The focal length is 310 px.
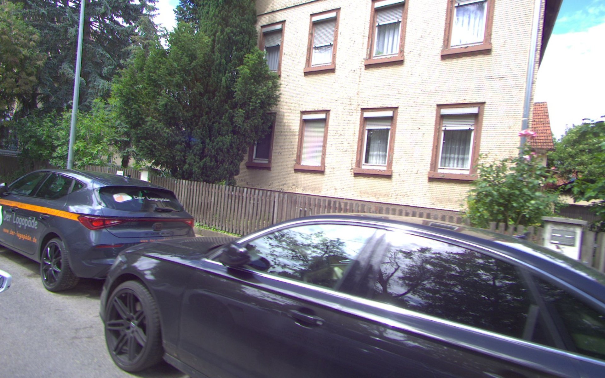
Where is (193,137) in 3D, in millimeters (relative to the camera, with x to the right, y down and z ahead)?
(-3017, -1580, 8540)

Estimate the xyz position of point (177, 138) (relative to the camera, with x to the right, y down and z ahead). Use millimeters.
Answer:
(-3399, -1543, 8395)

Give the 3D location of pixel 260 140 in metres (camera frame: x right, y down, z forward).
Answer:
(-1.54, -1.93, 11.03)

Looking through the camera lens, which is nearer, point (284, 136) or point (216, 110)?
point (216, 110)

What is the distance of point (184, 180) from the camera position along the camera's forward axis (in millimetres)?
9111

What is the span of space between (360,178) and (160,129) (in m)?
5.58

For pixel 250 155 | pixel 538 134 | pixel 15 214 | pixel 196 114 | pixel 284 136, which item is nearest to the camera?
pixel 15 214

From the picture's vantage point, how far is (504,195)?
5.42 m

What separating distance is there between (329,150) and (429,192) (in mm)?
3105

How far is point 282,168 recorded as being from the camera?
10252mm

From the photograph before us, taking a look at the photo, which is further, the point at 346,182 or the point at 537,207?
the point at 346,182

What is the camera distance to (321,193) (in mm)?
9421

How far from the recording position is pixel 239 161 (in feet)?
31.4

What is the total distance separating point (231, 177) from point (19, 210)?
550 cm

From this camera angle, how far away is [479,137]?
7399mm

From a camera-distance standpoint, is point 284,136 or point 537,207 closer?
point 537,207

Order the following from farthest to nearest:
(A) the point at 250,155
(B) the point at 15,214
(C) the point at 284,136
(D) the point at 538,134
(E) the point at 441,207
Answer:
1. (A) the point at 250,155
2. (C) the point at 284,136
3. (E) the point at 441,207
4. (D) the point at 538,134
5. (B) the point at 15,214

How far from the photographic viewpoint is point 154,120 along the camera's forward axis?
9366 millimetres

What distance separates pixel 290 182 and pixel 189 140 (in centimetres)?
329

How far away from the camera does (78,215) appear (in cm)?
367

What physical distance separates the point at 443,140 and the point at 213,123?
250 inches

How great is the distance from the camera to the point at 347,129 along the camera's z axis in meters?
9.10

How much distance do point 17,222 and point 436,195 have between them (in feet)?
26.5
